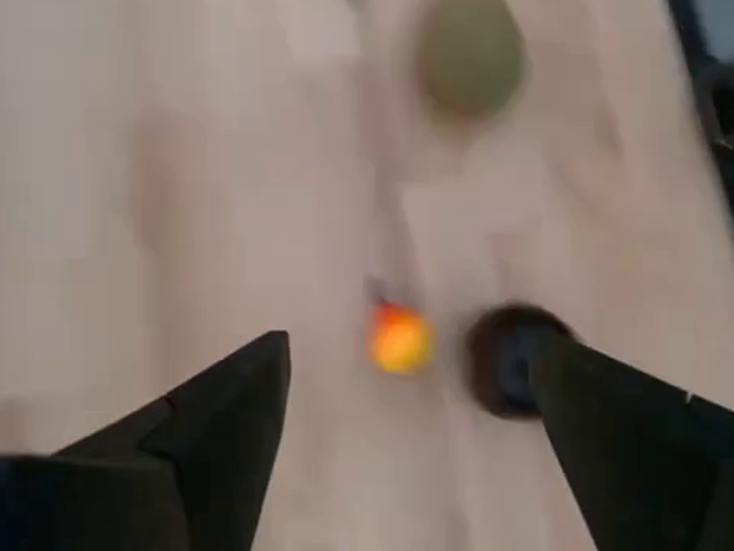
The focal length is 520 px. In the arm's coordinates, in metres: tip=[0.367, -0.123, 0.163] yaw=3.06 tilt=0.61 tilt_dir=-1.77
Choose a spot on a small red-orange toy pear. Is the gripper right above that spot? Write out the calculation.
Small red-orange toy pear: at (403, 335)
Where the gripper would land: (360, 385)
Error right in the image ≈ 0.019 m
Error up in the image ≈ 0.023 m
Image right, in the arm's axes = (cos(yaw), sin(yaw)) = (cos(3.06), sin(3.06)) = (-0.997, 0.082)
Image up, in the arm's axes = (-sin(yaw), cos(yaw)) = (-0.082, -0.997)
Move = error right × image right + error up × image up = 0.019 × (-0.997, 0.082) + 0.023 × (-0.082, -0.997) = (-0.021, -0.021) m
Goal = tip + move = (0.367, -0.123) + (-0.021, -0.021) = (0.346, -0.144) m
Distance to move = √((-0.021)² + (-0.021)²) = 0.030 m
Lined up (within 0.02 m)? 0.030 ≥ 0.02, so no
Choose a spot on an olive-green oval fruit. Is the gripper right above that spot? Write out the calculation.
Olive-green oval fruit: at (470, 48)
Where the gripper would land: (360, 385)
Error right in the image ≈ 0.052 m
Error up in the image ≈ 0.169 m
Image right, in the arm's axes = (cos(yaw), sin(yaw)) = (cos(3.06), sin(3.06)) = (-0.997, 0.082)
Image up, in the arm's axes = (-sin(yaw), cos(yaw)) = (-0.082, -0.997)
Move = error right × image right + error up × image up = 0.052 × (-0.997, 0.082) + 0.169 × (-0.082, -0.997) = (-0.066, -0.164) m
Goal = tip + move = (0.367, -0.123) + (-0.066, -0.164) = (0.301, -0.287) m
Distance to move = √((-0.066)² + (-0.164)²) = 0.177 m
Lined up (within 0.02 m)? 0.177 ≥ 0.02, so no
